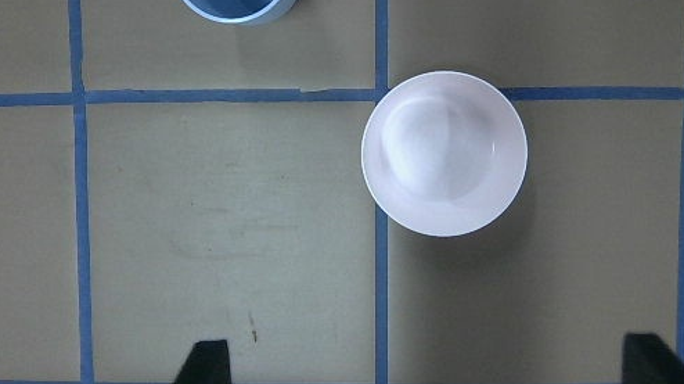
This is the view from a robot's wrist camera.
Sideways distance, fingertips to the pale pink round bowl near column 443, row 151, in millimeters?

41 millimeters right

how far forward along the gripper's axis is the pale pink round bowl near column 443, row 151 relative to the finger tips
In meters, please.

roughly 0.345 meters

